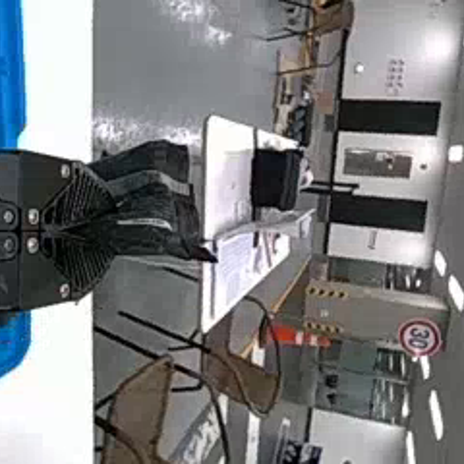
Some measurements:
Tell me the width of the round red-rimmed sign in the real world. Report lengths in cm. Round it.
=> roughly 48 cm
